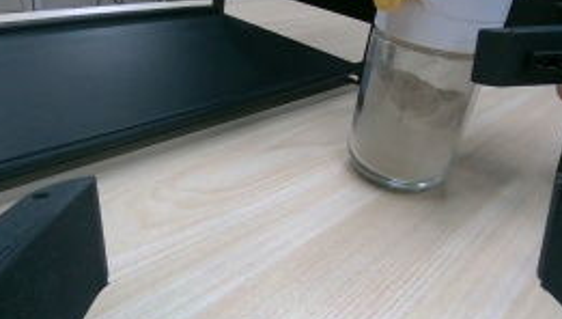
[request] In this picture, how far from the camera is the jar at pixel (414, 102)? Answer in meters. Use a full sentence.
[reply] The jar at pixel (414, 102) has a depth from the camera of 0.231 m.
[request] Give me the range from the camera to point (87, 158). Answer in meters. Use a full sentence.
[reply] The z-distance from the camera to point (87, 158) is 0.255 m.
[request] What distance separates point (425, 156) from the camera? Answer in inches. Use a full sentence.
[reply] The estimated depth of point (425, 156) from the camera is 9.7 in.
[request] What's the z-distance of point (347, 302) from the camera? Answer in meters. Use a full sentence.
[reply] The distance from the camera to point (347, 302) is 0.188 m.
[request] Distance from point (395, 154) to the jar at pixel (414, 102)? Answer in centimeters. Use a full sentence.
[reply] The actual distance between the jar at pixel (414, 102) and point (395, 154) is close to 3.1 cm.
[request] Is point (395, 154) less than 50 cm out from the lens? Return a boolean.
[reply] true
